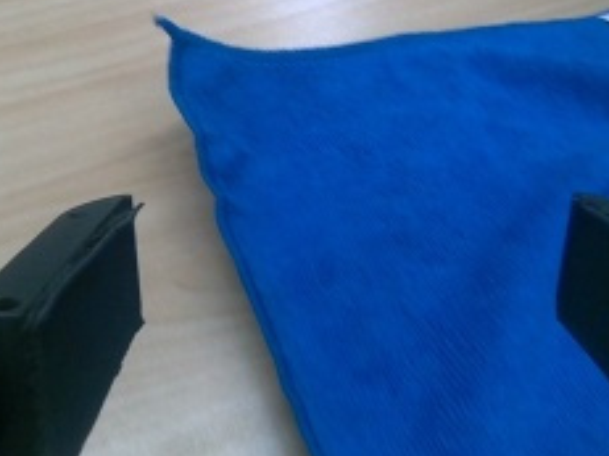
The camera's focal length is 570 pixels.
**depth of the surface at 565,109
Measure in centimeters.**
25.7 cm.

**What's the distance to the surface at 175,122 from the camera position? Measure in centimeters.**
22.8 cm.

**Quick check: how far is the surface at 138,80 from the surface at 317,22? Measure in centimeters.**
9.3 cm.

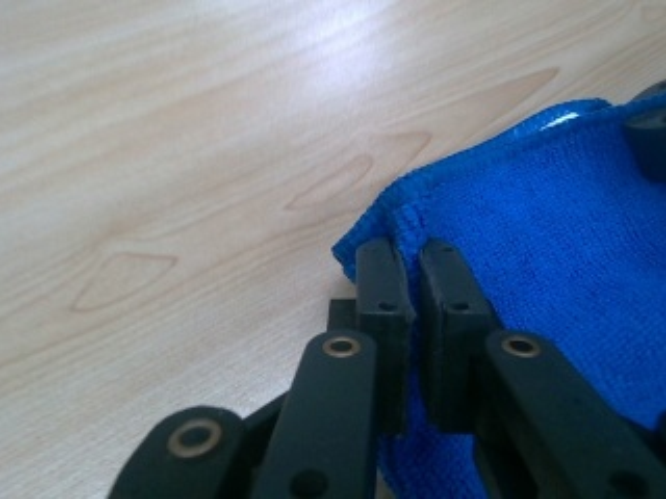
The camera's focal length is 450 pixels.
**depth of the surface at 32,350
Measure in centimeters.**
12.6 cm.

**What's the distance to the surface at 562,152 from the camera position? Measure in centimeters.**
13.5 cm.

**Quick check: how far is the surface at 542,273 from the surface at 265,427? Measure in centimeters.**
9.2 cm.

